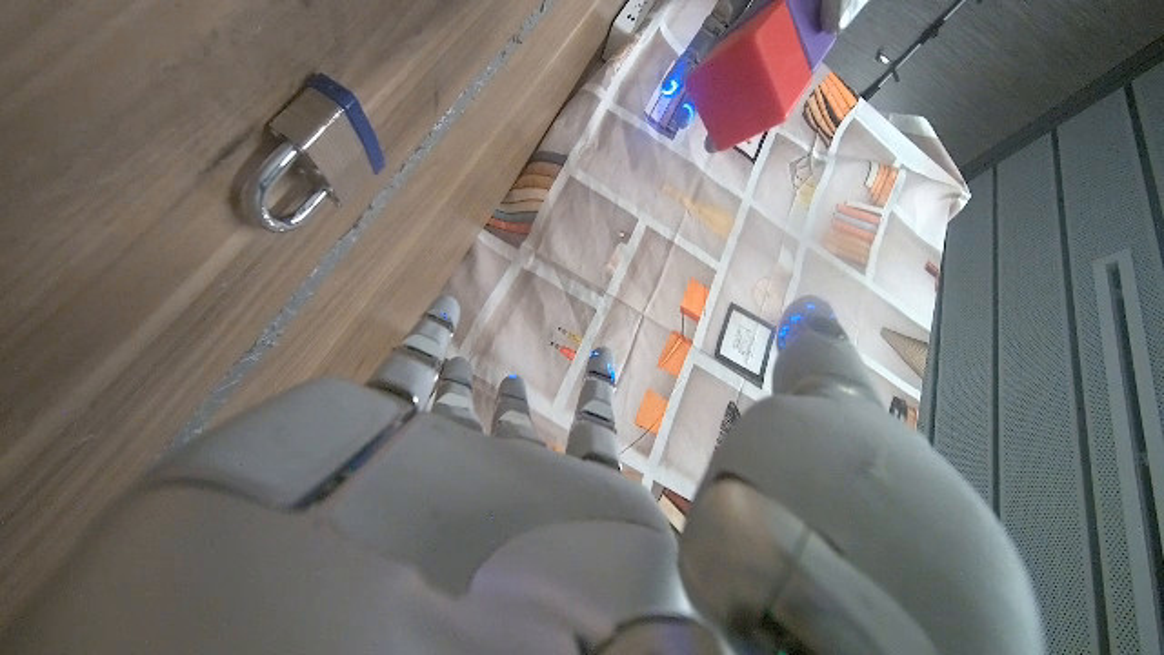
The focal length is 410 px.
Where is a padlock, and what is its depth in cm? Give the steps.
Pixel: (330, 148)
Edge pixels: (251, 218), (360, 109)
Size in the image = √((360 − 251)² + (218 − 109)²) = 154 px
True size ≈ 7.4 cm
Depth = focal length × true size ÷ size in the image = 410 × 7.4 ÷ 154 = 19.7 cm
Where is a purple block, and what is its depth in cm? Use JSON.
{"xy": [819, 39], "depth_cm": 21.1}
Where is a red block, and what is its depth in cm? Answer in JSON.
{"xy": [750, 80], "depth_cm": 18.9}
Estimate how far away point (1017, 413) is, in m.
1.250
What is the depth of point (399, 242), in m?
0.388
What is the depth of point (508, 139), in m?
0.534
